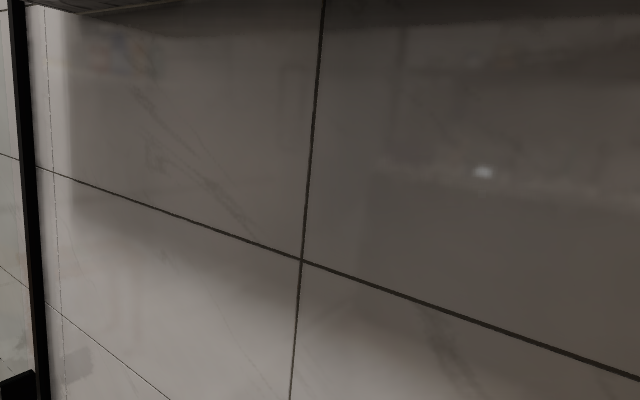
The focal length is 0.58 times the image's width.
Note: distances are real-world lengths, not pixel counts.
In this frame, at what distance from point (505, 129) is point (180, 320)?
486 millimetres

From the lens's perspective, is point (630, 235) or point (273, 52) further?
point (273, 52)

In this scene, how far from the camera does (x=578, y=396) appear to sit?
0.275m

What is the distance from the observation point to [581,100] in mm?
252

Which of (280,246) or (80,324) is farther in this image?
(80,324)

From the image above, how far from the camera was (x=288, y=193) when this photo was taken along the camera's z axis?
1.324 feet

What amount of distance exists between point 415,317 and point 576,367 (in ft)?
0.394

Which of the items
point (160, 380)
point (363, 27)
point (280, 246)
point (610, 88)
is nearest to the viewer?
point (610, 88)

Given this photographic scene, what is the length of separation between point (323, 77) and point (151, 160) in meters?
0.306

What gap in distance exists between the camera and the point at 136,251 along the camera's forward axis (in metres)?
0.591

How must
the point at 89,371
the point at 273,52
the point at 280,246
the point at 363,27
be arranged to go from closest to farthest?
the point at 363,27 → the point at 273,52 → the point at 280,246 → the point at 89,371

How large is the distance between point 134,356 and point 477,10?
27.05 inches

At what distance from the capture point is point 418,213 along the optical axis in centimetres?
32.5

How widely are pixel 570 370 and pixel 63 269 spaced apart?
842 mm

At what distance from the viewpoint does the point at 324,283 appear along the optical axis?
15.43 inches

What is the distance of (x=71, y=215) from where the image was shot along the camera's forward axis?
2.311 feet

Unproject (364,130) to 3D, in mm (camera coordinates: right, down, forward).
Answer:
(40, -63, 344)

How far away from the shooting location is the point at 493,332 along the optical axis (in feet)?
0.993

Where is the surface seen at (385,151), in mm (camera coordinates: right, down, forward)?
(58, -43, 335)

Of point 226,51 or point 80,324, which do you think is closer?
point 226,51

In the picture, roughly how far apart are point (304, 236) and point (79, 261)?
0.538 m

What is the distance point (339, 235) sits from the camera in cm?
37.4

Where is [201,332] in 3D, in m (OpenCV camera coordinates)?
(-0.163, 0.182, 0.522)
